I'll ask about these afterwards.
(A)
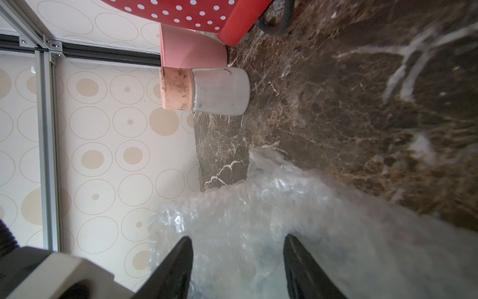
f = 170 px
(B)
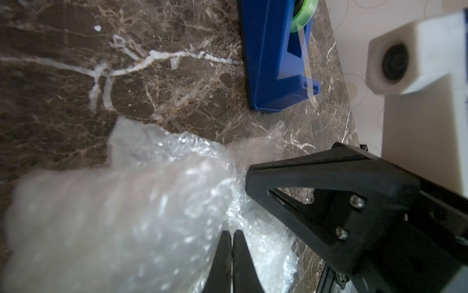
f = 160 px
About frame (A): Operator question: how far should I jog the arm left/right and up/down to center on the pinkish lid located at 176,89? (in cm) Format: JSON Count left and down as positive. {"left_cm": 7.4, "down_cm": -5.8}
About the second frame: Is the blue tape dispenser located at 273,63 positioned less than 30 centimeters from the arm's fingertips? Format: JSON {"value": true}
